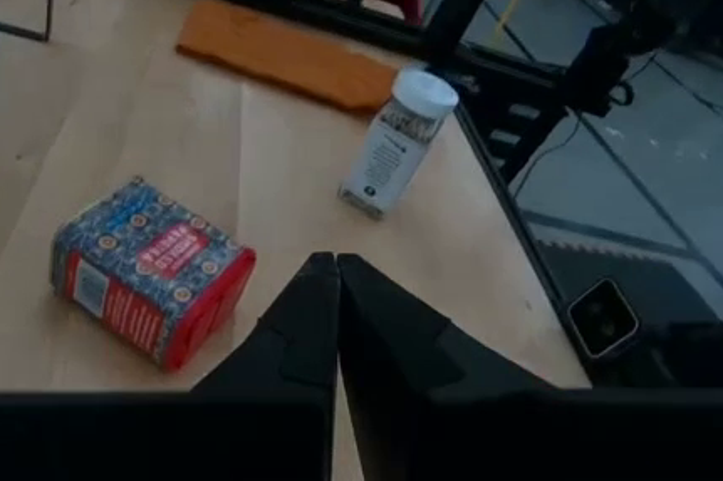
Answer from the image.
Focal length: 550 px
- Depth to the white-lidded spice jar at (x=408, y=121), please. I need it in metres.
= 0.371
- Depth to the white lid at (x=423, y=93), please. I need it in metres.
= 0.360
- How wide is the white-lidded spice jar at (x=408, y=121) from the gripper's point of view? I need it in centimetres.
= 4.2
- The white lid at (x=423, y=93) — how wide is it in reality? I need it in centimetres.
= 4.3
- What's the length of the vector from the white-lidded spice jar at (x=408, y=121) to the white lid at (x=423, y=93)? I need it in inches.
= 0.9
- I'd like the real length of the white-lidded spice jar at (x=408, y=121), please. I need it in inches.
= 4.3
